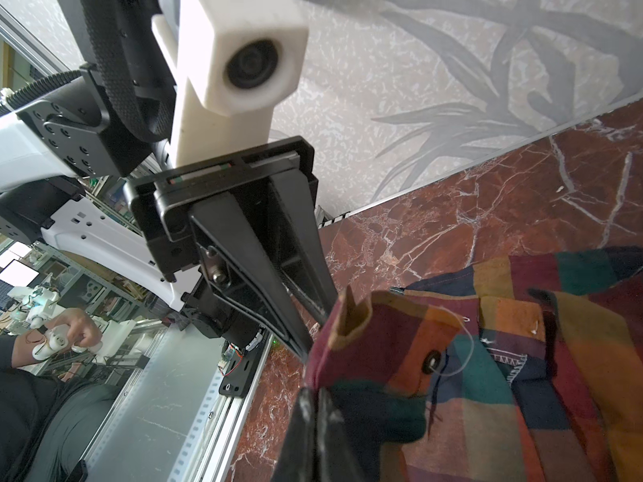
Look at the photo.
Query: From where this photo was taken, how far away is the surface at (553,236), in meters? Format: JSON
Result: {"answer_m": 0.288}
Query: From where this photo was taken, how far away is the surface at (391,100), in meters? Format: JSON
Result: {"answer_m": 0.468}
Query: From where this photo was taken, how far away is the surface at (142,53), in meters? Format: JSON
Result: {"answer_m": 0.140}
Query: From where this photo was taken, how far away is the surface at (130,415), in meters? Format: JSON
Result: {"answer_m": 0.616}
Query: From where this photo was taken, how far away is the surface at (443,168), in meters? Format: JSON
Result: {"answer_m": 0.527}
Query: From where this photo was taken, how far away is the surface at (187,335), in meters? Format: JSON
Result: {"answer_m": 0.684}
